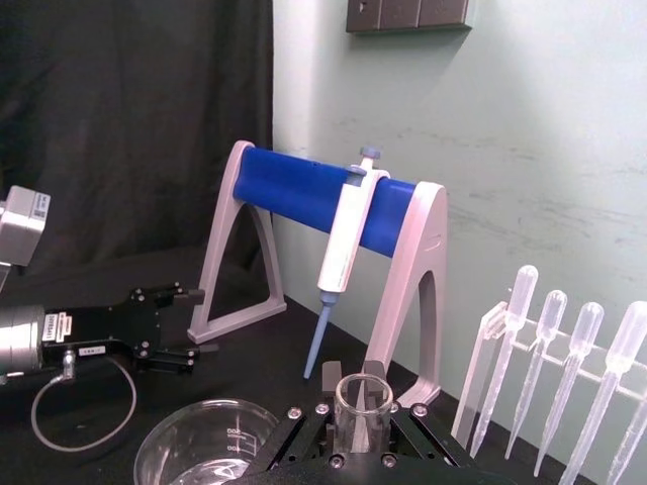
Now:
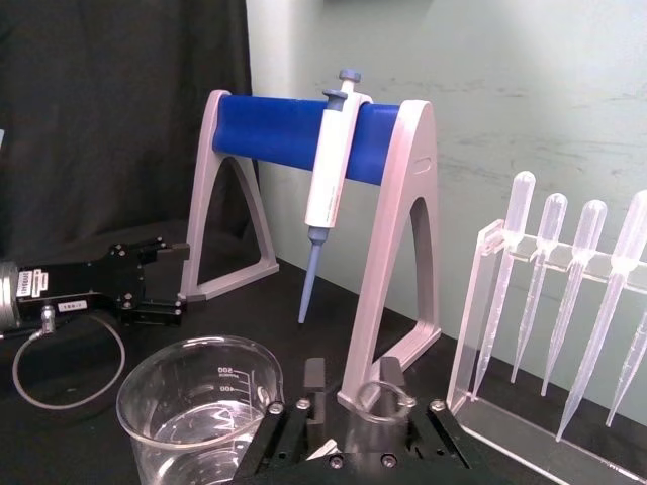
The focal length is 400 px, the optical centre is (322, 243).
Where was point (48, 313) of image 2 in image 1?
[69, 358]
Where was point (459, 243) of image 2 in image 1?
[464, 291]
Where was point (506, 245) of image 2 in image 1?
[507, 330]
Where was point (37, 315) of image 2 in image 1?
[59, 359]
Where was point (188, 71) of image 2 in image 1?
[213, 107]
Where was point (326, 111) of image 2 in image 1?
[345, 185]
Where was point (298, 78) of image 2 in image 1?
[318, 118]
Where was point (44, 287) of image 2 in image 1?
[68, 332]
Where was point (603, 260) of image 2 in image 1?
[599, 355]
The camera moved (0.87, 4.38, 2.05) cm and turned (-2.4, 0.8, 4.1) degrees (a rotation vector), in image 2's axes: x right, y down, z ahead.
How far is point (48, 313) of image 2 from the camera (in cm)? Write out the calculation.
In image 1: (69, 358)
Lens distortion: small
Without the rotation = (69, 358) rotated by (2.4, -0.8, -4.1) degrees = (73, 359)
Parallax in y = 359 − 313 = 46 px
Pixels from centre = 359 − 243 = 116 px
Depth = (focal length × move down − pixels from centre × move ahead) ÷ parallax = (400 × 4.38 − 116 × 2.05) ÷ 46 = (1752 − 237.8) ÷ 46 = 1514.2 ÷ 46 = 32.9 cm
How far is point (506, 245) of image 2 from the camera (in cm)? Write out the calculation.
In image 1: (507, 330)
Lens distortion: small
Without the rotation = (507, 330) rotated by (2.4, -0.8, -4.1) degrees = (504, 299)
Parallax in y = 299 − 245 = 54 px
Pixels from centre = 299 − 243 = 56 px
Depth = (focal length × move down − pixels from centre × move ahead) ÷ parallax = (400 × 4.38 − 56 × 2.05) ÷ 54 = (1752 − 114.8) ÷ 54 = 1637.2 ÷ 54 = 30.3 cm
